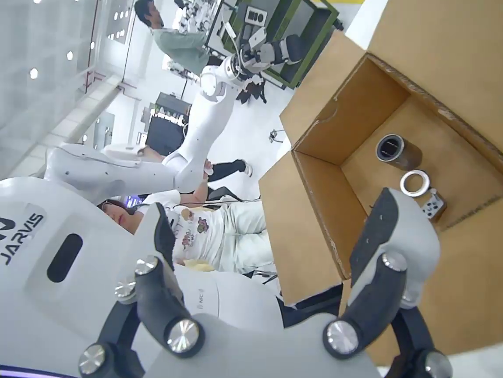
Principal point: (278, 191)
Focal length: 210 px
### Compute the position of the cylinder relative to the camera in millimetres. Axis convention: x forward, y left, z up.
(374, -228, 79)

